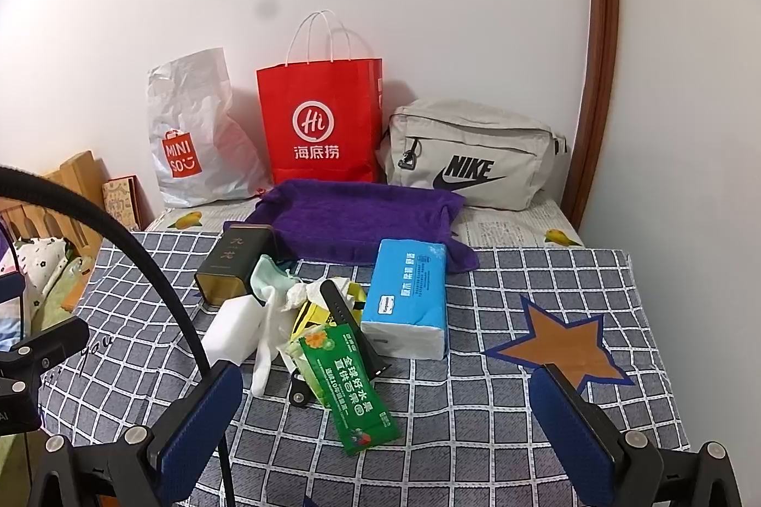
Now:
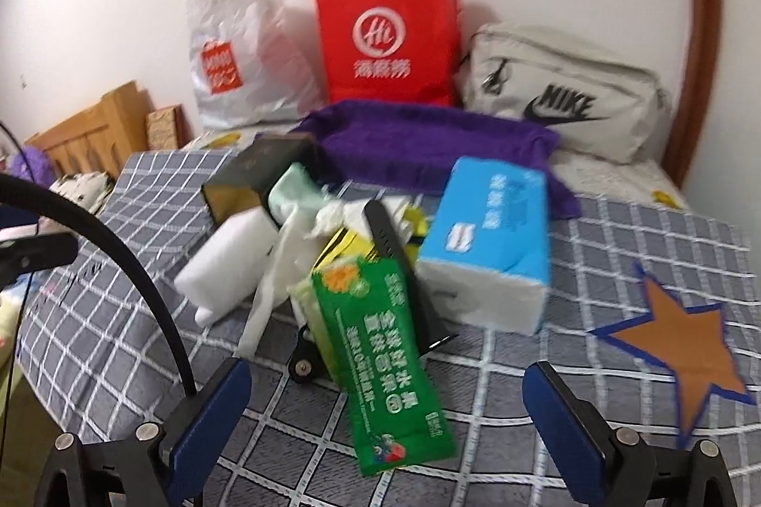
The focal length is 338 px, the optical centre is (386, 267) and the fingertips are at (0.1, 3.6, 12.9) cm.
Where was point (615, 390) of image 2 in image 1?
[501, 387]
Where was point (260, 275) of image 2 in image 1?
[257, 341]
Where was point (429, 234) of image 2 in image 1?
[366, 303]
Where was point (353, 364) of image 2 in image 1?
[332, 389]
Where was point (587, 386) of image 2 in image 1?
[481, 386]
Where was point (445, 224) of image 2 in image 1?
[376, 296]
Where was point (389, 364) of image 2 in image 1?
[353, 387]
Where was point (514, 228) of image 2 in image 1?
[421, 293]
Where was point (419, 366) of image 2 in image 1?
[370, 387]
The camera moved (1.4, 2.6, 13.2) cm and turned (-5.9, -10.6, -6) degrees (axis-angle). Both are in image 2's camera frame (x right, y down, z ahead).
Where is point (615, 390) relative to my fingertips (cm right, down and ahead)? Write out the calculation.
Same point in image 1: (501, 387)
Lens distortion: too large to triangulate
Estimated depth ≈ 17.5 cm
Right of the camera ≈ 15.1 cm
Down from the camera ≈ 8.1 cm
Offset = (right, down, depth) − fingertips = (15.1, 8.1, 17.5) − (0.1, 3.6, 12.9) = (15.0, 4.5, 4.6) cm
Is that point where the fingertips would close? no
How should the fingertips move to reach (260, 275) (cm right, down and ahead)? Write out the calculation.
Same point in image 1: (257, 341)
Lens distortion: too large to triangulate
Estimated depth ≈ 24.2 cm
Right of the camera ≈ -9.5 cm
Down from the camera ≈ 0.6 cm
Offset = (right, down, depth) − fingertips = (-9.5, 0.6, 24.2) − (0.1, 3.6, 12.9) = (-9.6, -3.0, 11.3) cm
Is that point where the fingertips would close? no
